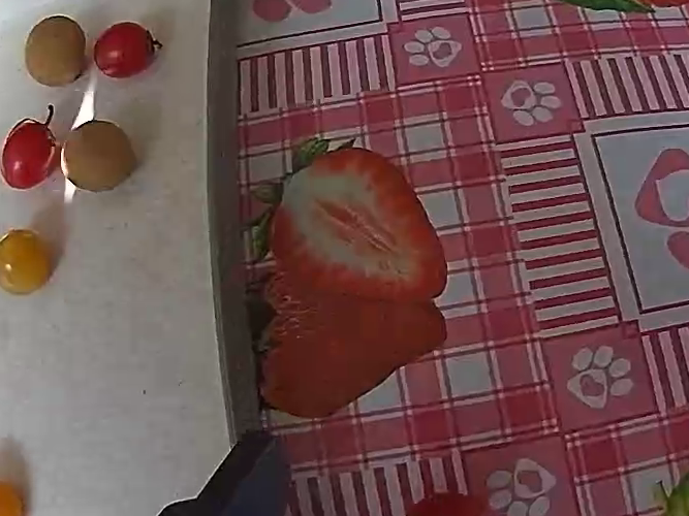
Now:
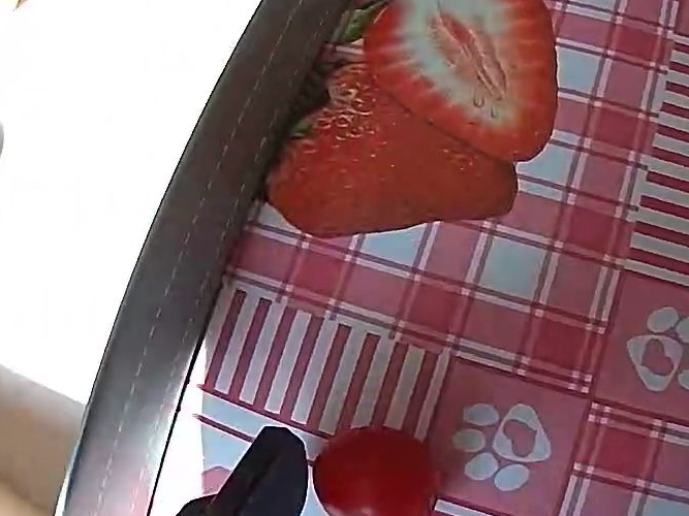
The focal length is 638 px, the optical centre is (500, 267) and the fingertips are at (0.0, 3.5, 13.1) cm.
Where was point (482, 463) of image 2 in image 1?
[516, 509]
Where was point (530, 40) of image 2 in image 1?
[396, 199]
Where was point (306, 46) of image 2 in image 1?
[240, 281]
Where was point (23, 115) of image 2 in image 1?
[27, 422]
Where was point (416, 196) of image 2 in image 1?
[377, 356]
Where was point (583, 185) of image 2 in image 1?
[486, 294]
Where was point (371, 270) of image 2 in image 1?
[375, 422]
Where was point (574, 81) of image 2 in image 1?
[443, 217]
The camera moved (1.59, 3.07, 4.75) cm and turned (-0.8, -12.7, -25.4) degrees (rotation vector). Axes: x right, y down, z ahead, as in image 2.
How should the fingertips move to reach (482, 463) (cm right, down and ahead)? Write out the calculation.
Same point in image 1: (516, 509)
Lens distortion: too large to triangulate
Depth by eye ~ 12.5 cm
Right of the camera ~ -0.4 cm
Down from the camera ~ 4.0 cm
Offset = (right, down, depth) - fingertips = (-0.4, 4.0, 12.5) - (0.0, 3.5, 13.1) = (-0.4, 0.5, -0.6) cm
Would closing now pinch that exact spot? yes
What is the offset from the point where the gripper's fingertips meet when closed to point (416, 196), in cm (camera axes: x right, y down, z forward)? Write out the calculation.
Same point in image 1: (377, 356)
Lens distortion: small
Corrected for the turn = (377, 356) rotated by (0.8, 12.7, 25.4) degrees = (492, 316)
Disparity in y = 316 - 196 = 120 px
Pixels from centre = 316 - 267 = 49 px
Depth = (focal length * move down - pixels from centre * move ahead) / disparity = (638 * 3.07 - 49 * 4.75) / 120 = (1958.66 - 232.75) / 120 = 1725.91 / 120 = 14.4 cm
Right of the camera = (x - centre x) * depth / focal length = (416 - 500) * 14.4 / 638 = -1.9 cm
Down from the camera = (y - centre y) * depth / focal length = (196 - 267) * 14.4 / 638 = -1.6 cm
Offset = (right, down, depth) - fingertips = (-1.9, -1.6, 14.4) - (0.0, 3.5, 13.1) = (-1.9, -5.1, 1.3) cm
Would closing now pinch that exact spot? no
